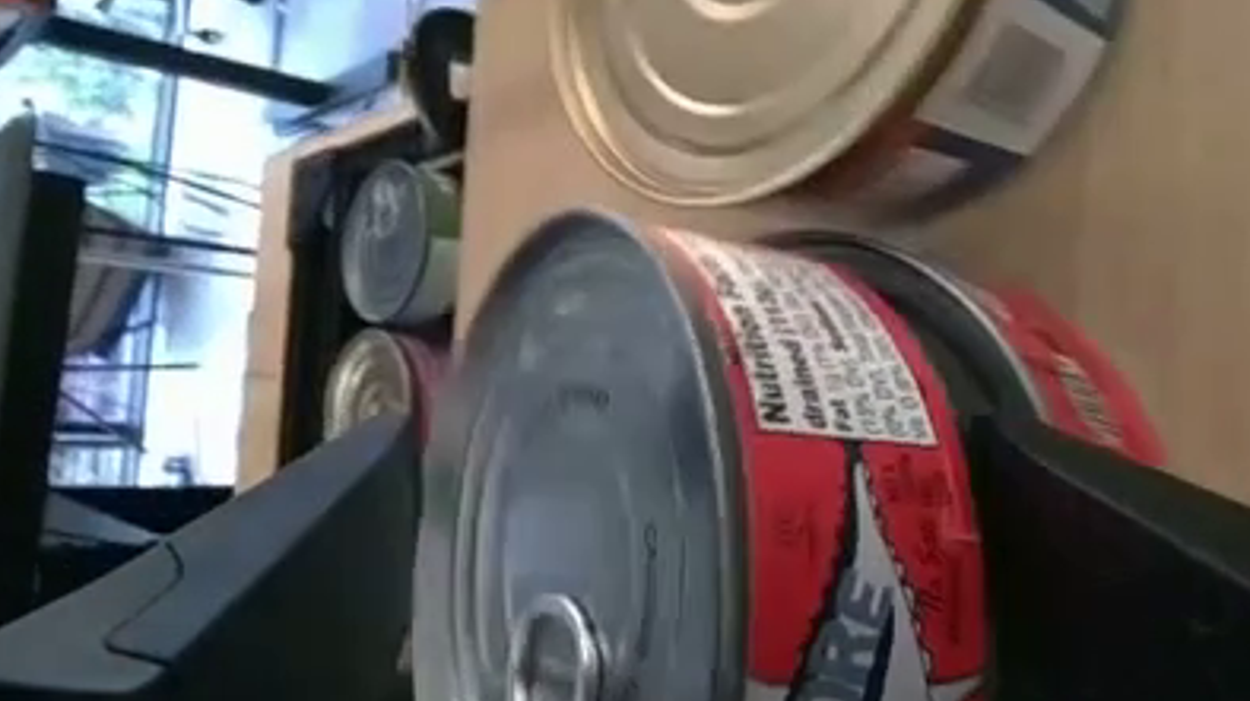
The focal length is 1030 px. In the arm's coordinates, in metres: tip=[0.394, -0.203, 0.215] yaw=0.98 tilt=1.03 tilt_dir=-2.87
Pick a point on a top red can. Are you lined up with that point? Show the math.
Top red can: pixel (683, 563)
Going straight down, the gripper lands at: (711, 454)
Offset right in the picture ≈ 0.008 m, after correcting for the viewing angle (in raw pixels, the point is left of the landing spot)
Offset up in the picture ≈ -0.010 m
Picture right, in the arm's axes = (cos(yaw), sin(yaw)) = (cos(0.98), sin(0.98)) = (0.557, 0.830)
Picture up, in the arm's axes = (-sin(yaw), cos(yaw)) = (-0.830, 0.557)
Move = offset right × picture right + offset up × picture up = 0.008 × (0.557, 0.830) + (-0.010) × (-0.830, 0.557) = (0.013, 0.001) m
Target = tip + move = (0.394, -0.203) + (0.013, 0.001) = (0.407, -0.202) m
Distance to move = √(0.013² + 0.001²) = 0.013 m
Lined up (within 0.02 m)? 0.013 < 0.02, so yes
